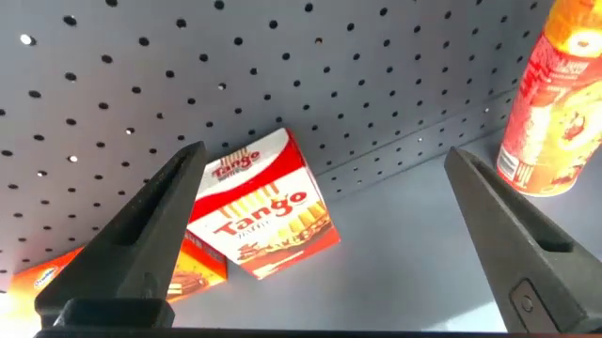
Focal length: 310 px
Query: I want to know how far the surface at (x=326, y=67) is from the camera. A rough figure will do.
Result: 9 in
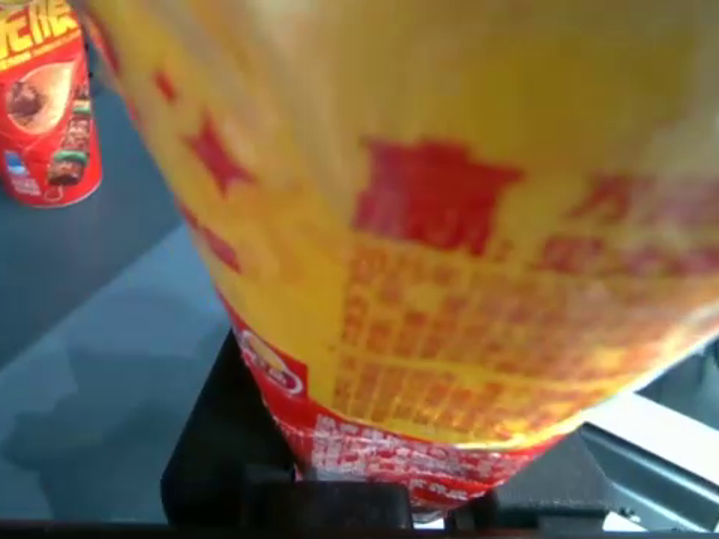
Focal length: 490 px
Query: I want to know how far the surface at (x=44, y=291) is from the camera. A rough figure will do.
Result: 11 in
